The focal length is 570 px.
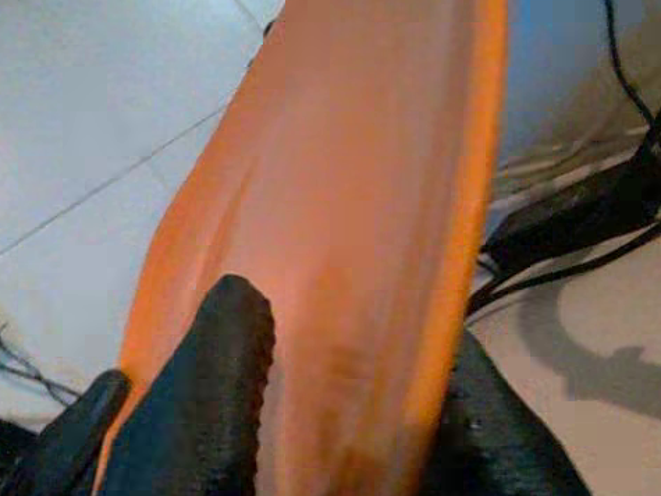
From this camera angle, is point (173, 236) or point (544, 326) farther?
point (544, 326)

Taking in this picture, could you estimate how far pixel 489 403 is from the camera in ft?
0.222

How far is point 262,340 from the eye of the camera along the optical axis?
8.0cm

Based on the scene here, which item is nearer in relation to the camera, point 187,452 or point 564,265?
point 187,452

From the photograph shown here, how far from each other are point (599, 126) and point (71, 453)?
0.407 m

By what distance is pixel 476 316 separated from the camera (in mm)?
454

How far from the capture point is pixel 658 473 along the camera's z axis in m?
0.215

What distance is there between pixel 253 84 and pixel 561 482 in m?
0.215

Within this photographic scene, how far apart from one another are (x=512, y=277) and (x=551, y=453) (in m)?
0.418

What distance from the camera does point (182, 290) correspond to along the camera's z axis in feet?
0.780

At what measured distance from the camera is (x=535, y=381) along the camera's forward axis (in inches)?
12.73

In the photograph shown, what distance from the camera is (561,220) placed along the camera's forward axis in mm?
434

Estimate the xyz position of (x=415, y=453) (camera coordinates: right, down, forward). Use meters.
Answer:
(0.010, 0.024, 0.066)

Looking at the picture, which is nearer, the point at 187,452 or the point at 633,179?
the point at 187,452

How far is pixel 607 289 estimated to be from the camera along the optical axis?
0.360 metres

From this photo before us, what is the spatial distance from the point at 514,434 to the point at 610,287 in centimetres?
33.1

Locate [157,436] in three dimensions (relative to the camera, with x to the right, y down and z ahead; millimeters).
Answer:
(-19, 21, 60)
